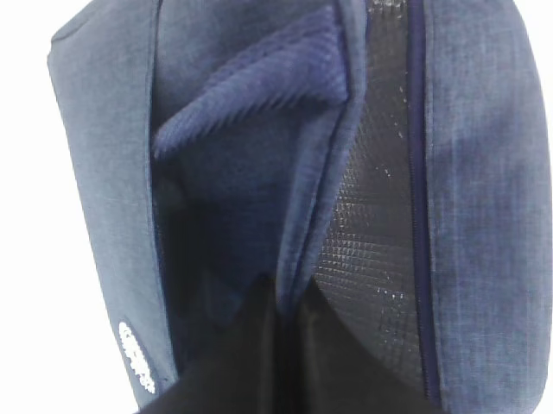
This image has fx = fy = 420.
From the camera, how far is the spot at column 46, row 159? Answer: 7.8 inches
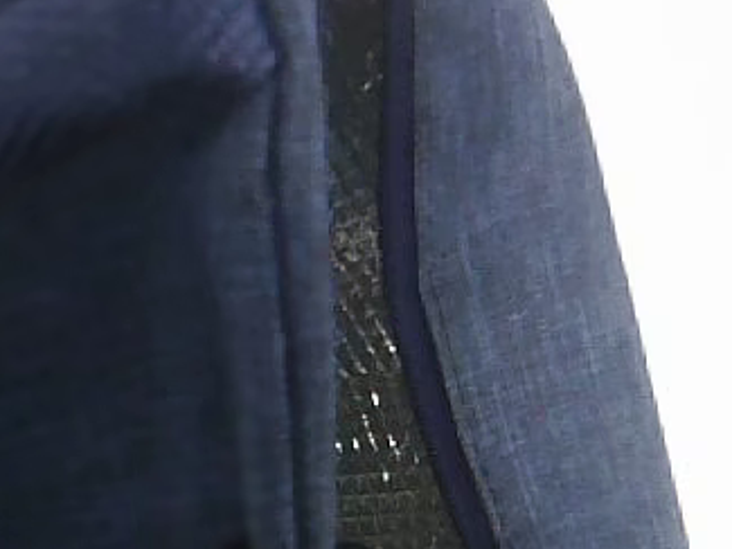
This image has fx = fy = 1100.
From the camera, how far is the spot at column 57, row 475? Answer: 4.3 inches
